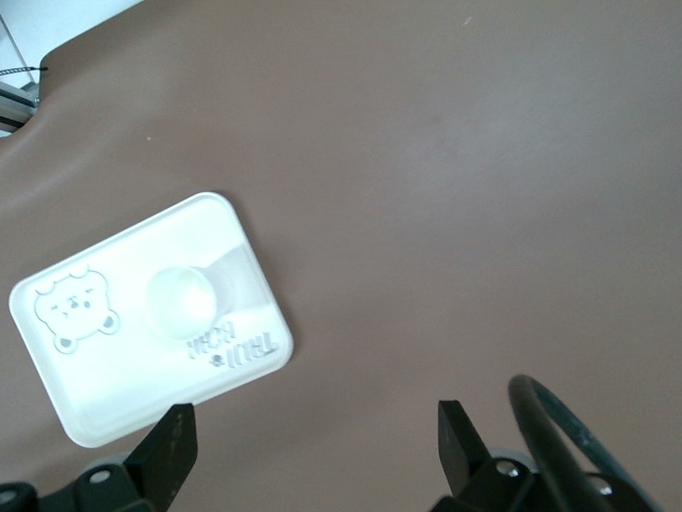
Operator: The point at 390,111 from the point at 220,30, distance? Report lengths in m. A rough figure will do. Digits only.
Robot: 0.22
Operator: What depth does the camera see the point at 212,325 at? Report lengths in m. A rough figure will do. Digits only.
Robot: 0.48
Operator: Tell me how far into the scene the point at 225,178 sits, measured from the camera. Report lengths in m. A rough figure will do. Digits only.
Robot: 0.47
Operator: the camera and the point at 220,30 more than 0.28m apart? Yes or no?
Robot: yes
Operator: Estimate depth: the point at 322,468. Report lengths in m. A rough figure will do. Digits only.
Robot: 0.48
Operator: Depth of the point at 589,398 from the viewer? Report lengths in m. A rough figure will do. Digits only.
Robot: 0.45
